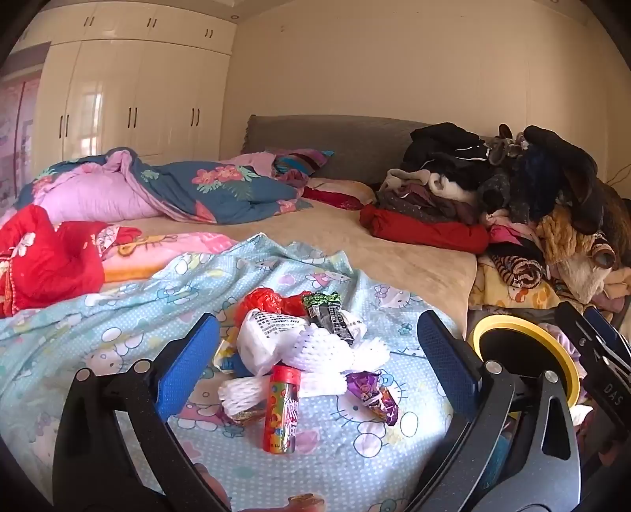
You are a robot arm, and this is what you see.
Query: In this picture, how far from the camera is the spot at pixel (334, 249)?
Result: Somewhere near 74.1 centimeters.
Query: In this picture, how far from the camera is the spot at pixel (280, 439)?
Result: Somewhere near 17.1 centimeters.
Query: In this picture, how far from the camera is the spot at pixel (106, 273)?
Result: Somewhere near 37.7 centimeters.
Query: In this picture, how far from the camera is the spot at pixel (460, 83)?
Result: Somewhere near 119.5 centimeters.
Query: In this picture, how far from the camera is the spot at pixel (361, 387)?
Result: Somewhere near 24.5 centimeters.
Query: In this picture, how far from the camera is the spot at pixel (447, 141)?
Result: Somewhere near 100.8 centimeters.
